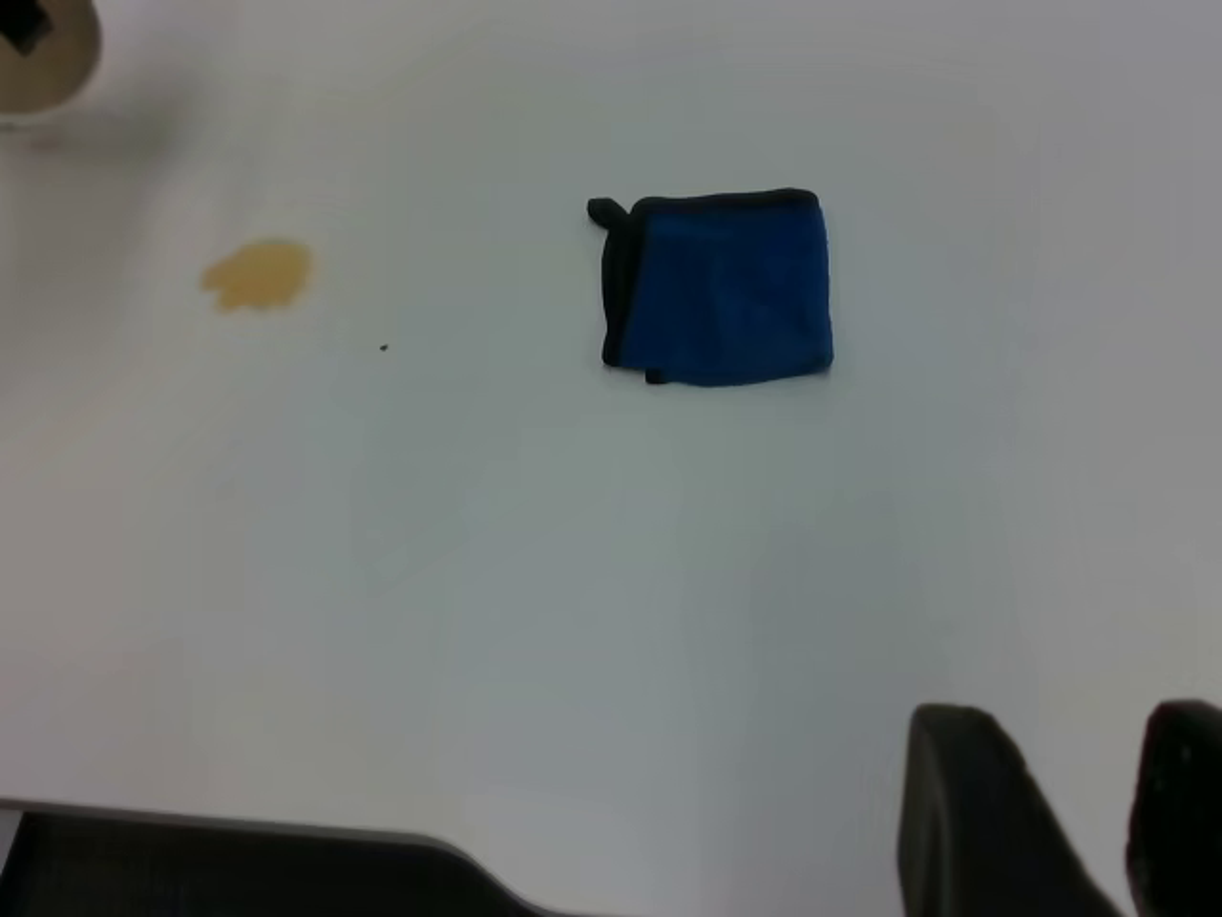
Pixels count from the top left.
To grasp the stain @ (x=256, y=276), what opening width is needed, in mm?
About 58 millimeters.
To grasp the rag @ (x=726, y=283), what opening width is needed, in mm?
About 114 millimeters.
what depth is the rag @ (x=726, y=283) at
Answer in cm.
About 58.8 centimeters.
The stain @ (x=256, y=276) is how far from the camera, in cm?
About 61.6 centimeters.
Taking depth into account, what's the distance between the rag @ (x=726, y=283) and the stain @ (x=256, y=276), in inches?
About 9.7 inches.
